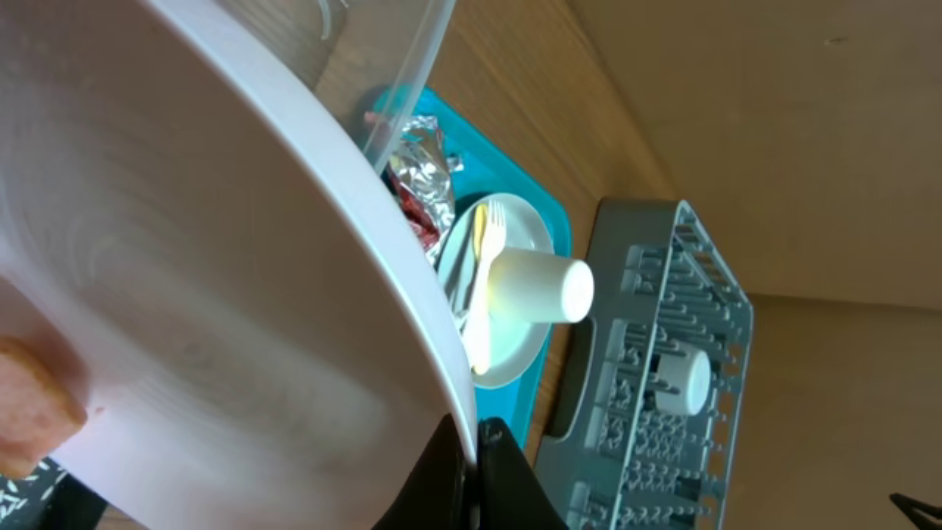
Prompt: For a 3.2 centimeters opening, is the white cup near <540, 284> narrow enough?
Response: No

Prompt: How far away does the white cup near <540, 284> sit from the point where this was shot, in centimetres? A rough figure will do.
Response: 43 centimeters

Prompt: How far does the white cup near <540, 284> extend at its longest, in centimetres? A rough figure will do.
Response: 10 centimeters

